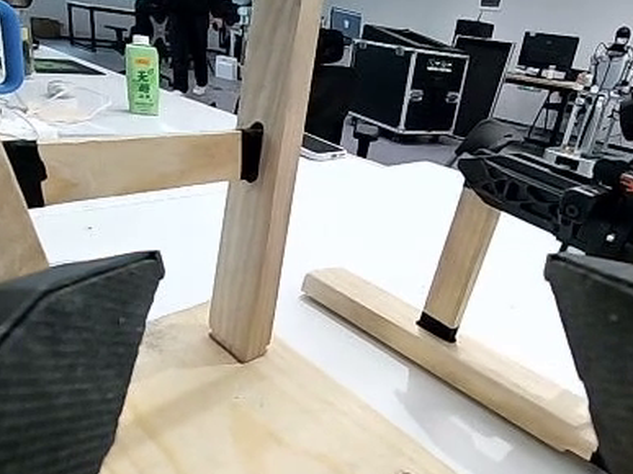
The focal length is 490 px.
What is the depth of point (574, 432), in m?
0.264
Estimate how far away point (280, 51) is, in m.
0.248
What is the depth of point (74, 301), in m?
0.069
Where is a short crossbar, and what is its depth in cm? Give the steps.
Pixel: (460, 265)
Endpoints: (440, 257), (479, 270)
Span in pixels = √((479 − 440)² + (270 − 257)²) = 41 px
Physical span ≈ 2.5 cm
Distance from the camera = focal length × physical span / span in pixels = 490 × 2.5 / 41 = 29.9 cm
